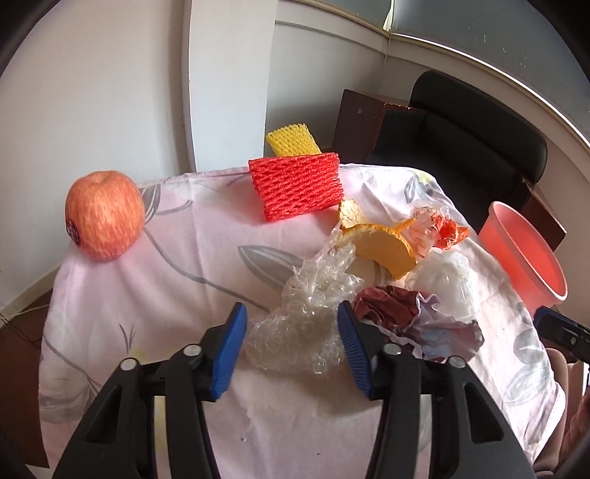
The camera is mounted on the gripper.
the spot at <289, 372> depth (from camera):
0.126m.
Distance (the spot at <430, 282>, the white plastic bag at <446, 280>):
0.012m.
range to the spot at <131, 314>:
0.132m.
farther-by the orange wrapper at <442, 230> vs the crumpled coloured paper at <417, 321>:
0.064m.
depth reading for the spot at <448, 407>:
0.048m.
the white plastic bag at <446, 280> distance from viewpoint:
0.128m.
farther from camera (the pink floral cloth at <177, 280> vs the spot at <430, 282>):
The pink floral cloth at <177, 280>.
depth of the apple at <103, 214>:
0.127m.
